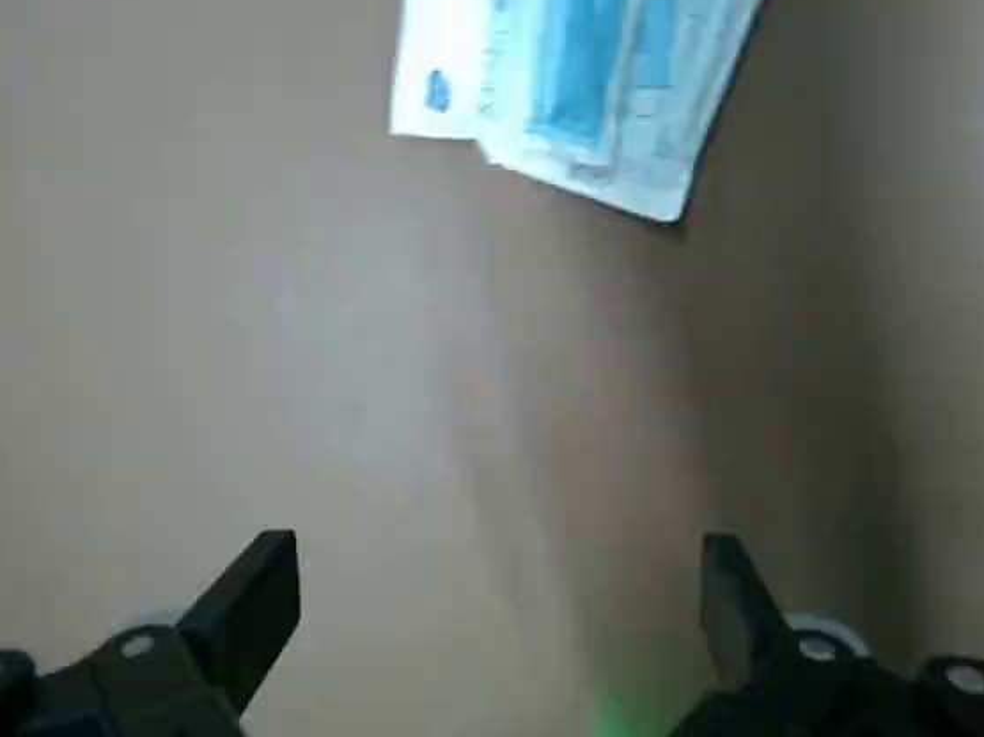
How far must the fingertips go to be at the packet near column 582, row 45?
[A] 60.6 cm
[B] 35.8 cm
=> [B]
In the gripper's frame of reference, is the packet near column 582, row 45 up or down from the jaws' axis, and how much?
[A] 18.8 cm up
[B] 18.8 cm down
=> [A]
